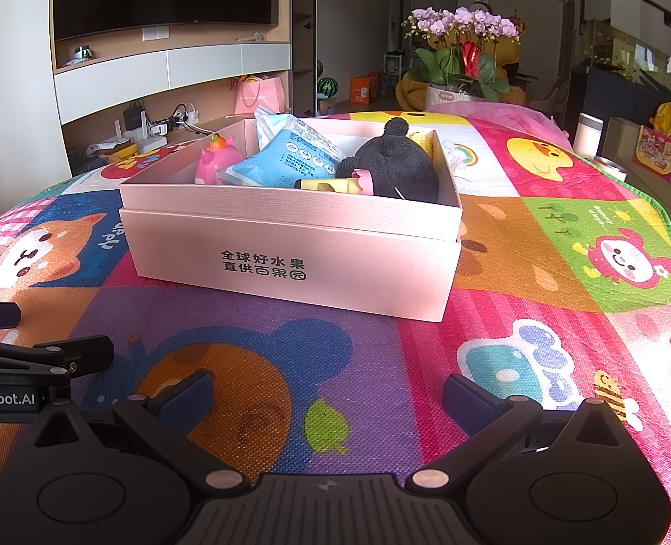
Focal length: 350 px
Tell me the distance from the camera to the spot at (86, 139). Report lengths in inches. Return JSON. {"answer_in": 47.5}
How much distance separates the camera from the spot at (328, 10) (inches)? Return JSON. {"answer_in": 116.1}
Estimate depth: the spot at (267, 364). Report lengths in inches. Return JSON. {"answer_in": 6.4}
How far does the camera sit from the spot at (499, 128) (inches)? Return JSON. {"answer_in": 20.2}
